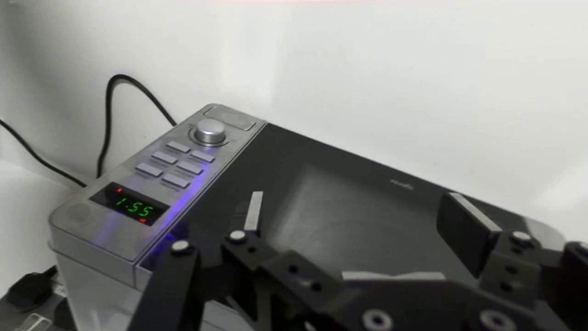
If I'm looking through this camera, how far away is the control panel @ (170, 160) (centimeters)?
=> 29.8 cm.
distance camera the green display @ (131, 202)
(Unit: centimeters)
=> 24.9 cm.
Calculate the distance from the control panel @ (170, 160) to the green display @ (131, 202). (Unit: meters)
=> 0.060 m.
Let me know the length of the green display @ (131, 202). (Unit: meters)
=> 0.053 m.
